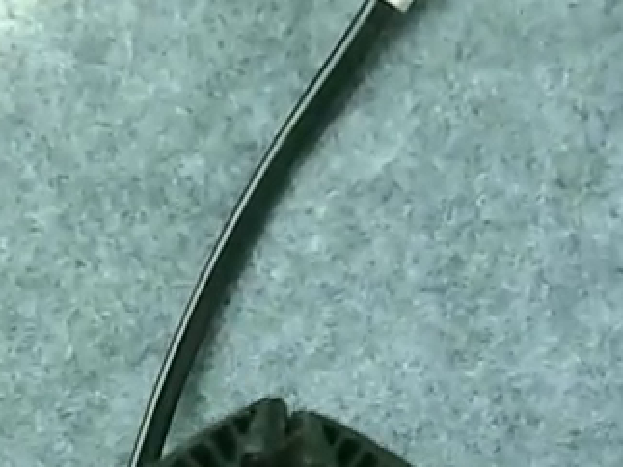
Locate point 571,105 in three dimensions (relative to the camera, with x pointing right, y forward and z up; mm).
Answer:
(51, 168, 25)

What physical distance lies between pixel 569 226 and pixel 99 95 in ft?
0.31

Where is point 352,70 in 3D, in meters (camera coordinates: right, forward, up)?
(0.008, 0.168, 0.031)

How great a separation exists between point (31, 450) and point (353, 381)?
6.6 centimetres

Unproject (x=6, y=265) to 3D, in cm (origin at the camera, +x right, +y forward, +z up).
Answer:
(-5.9, 17.2, -0.6)

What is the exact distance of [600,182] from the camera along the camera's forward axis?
169 millimetres

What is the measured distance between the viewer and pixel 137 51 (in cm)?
16.9

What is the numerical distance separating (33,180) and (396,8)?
7.6 cm

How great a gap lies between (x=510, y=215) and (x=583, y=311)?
0.081ft

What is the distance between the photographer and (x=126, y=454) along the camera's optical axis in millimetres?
175

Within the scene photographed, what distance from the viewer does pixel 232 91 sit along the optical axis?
170mm

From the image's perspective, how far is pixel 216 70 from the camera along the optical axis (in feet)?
0.56

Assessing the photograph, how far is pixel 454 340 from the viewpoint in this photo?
172 mm

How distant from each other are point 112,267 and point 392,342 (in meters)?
0.06

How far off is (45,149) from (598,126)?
4.22 inches

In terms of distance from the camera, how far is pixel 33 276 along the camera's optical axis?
0.17 m

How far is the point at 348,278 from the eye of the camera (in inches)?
6.77

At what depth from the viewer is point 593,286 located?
0.561 feet
